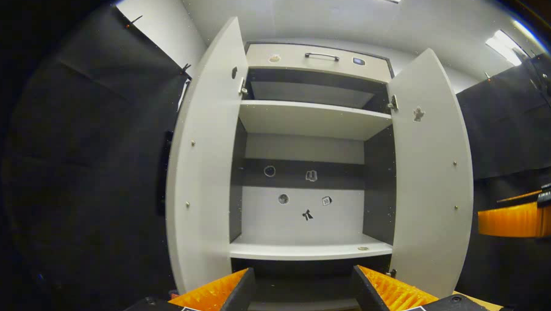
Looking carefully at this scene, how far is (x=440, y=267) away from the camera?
0.222 metres

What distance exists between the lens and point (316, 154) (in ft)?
2.475

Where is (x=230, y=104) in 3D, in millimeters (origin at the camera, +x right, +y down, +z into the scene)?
(-104, -133, 429)

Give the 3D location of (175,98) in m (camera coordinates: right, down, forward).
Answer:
(-0.587, -0.392, 0.992)

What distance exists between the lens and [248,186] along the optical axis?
73.0 cm

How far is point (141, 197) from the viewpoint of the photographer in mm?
758

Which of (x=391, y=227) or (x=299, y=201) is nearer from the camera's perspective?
(x=391, y=227)

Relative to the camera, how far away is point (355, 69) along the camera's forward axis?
543mm

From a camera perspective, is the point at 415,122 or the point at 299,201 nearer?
the point at 415,122

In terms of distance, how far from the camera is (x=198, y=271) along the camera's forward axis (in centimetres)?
24.0

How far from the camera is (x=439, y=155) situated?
0.307m

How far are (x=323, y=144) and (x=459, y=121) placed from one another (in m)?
0.540

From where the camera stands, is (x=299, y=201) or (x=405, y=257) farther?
(x=299, y=201)

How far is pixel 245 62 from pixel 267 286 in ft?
2.654

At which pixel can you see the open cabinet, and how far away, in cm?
(311, 164), 74.7 cm

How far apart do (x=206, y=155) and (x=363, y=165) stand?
25.12 inches

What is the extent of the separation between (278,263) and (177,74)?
1.212 meters

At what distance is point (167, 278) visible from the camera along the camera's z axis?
76.8 cm
